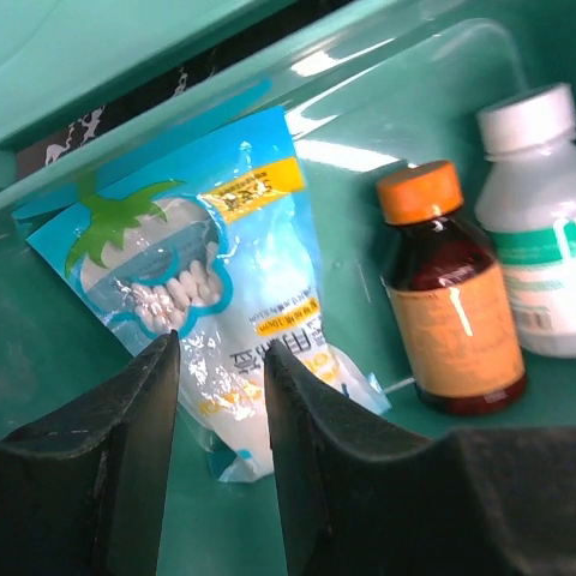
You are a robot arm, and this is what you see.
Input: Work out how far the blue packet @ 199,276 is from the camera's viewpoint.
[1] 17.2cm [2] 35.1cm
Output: [1]
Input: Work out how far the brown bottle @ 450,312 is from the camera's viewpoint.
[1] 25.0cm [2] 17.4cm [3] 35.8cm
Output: [2]
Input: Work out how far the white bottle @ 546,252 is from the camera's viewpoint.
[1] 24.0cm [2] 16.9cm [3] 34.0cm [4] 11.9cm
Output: [2]
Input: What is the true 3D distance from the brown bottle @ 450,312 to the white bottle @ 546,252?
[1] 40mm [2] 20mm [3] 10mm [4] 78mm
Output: [1]
